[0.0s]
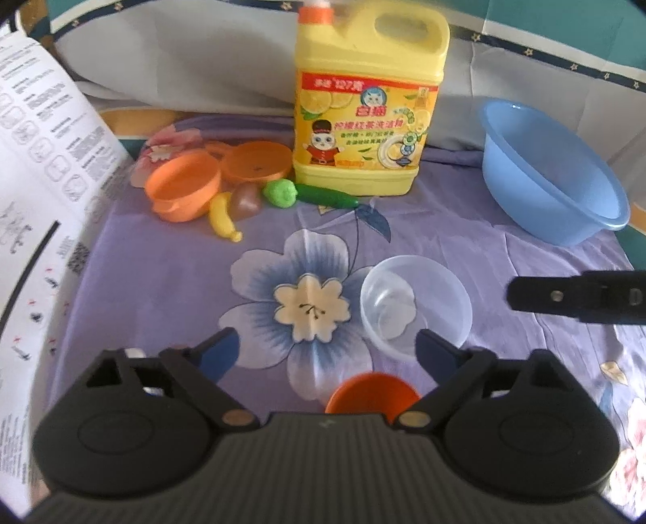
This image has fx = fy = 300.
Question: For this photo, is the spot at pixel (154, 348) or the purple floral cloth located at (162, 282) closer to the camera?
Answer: the spot at pixel (154, 348)

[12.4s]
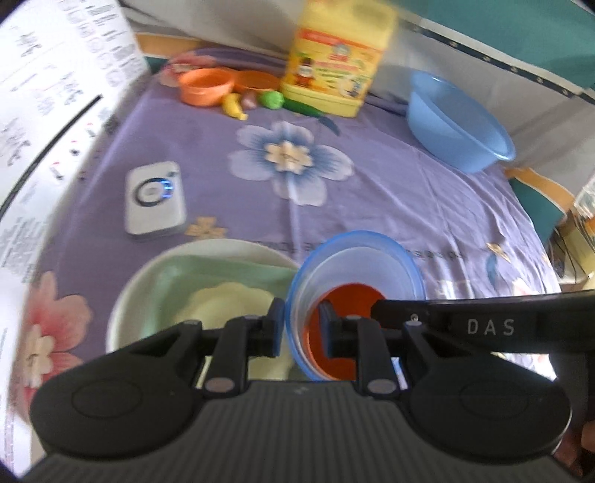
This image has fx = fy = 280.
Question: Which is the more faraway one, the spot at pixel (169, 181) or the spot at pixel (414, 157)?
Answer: the spot at pixel (414, 157)

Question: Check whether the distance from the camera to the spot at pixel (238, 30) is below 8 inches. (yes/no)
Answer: no

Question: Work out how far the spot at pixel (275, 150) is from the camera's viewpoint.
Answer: 14.3 inches

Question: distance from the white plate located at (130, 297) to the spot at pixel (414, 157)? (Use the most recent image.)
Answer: 18.5 inches

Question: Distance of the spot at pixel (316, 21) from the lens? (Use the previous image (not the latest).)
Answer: 8.1 inches

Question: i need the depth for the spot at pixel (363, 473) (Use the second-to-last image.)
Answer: 1.7 inches

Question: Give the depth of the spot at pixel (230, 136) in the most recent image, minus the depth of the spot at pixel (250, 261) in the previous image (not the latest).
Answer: 3.1 inches

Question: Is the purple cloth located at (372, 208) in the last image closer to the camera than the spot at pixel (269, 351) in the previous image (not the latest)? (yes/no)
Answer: no

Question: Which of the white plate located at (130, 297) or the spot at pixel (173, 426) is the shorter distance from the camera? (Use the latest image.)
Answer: the spot at pixel (173, 426)

